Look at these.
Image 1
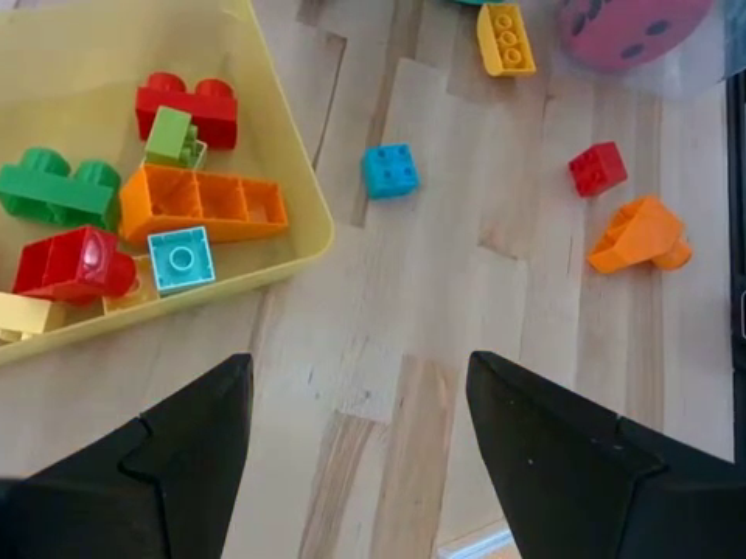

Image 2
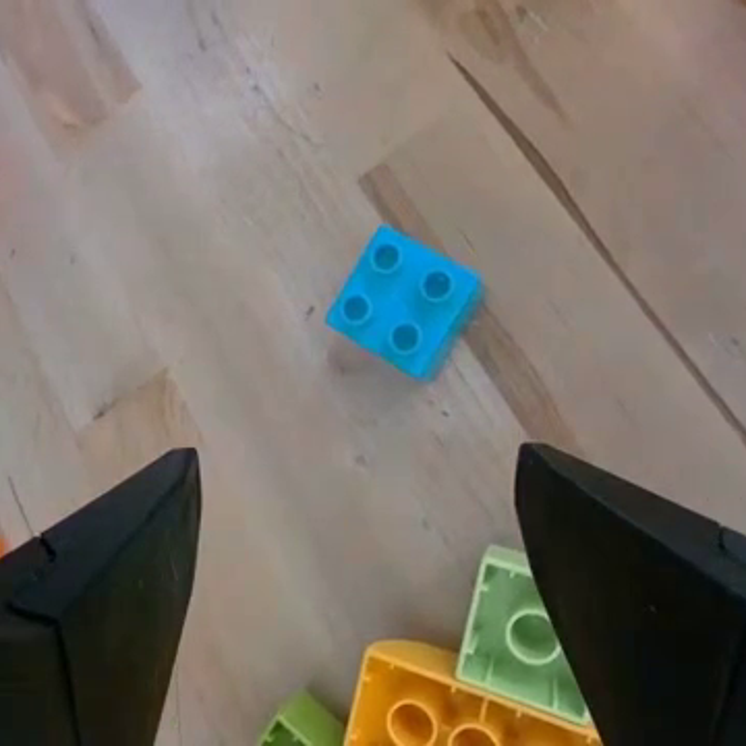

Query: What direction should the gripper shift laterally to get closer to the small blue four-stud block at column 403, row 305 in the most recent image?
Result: Right.
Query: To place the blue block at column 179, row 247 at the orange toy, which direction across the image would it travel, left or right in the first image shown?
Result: Right.
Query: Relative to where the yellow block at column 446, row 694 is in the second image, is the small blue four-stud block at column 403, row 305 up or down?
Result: Up.
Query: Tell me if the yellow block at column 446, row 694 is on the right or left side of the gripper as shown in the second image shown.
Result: Right.
